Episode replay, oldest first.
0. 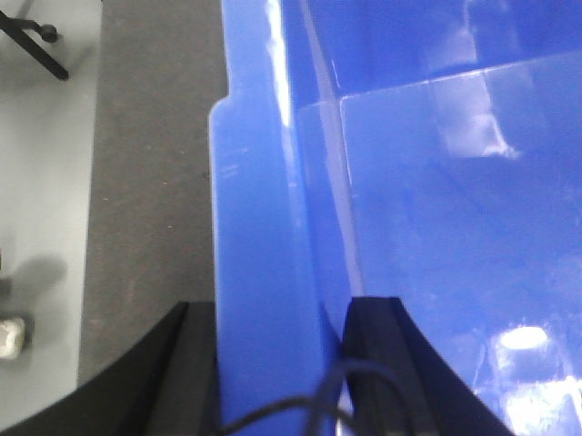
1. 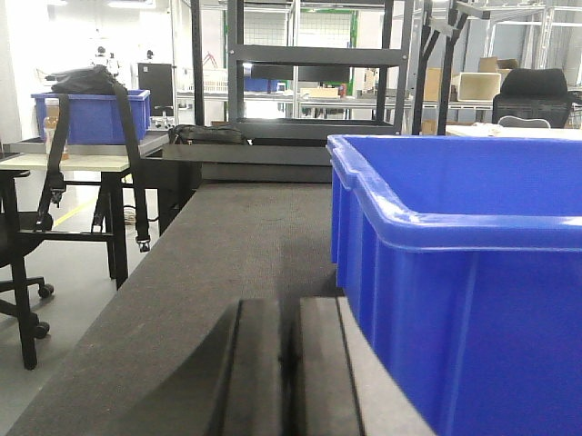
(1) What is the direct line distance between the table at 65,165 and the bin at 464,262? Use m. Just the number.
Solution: 1.297
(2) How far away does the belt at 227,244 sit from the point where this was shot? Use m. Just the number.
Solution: 0.659
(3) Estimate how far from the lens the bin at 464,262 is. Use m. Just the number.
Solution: 0.230
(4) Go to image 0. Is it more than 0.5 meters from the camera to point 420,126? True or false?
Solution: false
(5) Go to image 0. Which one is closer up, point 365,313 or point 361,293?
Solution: point 365,313
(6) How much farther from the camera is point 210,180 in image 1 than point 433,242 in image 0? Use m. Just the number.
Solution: 0.804
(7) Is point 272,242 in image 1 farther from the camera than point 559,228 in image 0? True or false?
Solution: true
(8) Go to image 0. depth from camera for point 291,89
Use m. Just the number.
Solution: 0.119
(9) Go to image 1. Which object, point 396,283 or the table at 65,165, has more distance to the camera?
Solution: table at 65,165
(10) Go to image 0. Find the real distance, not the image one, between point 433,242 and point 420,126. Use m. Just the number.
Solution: 0.078
